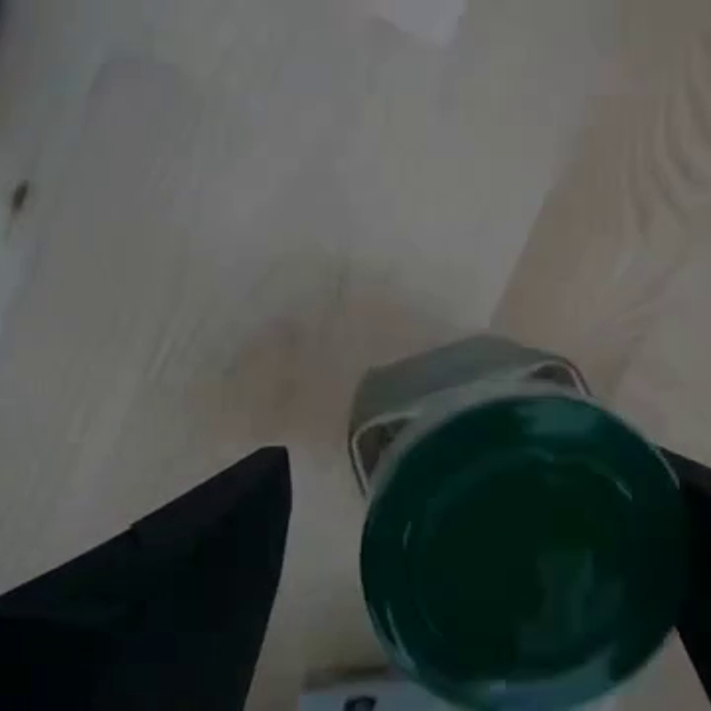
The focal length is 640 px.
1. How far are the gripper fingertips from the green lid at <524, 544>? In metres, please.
roughly 0.029m
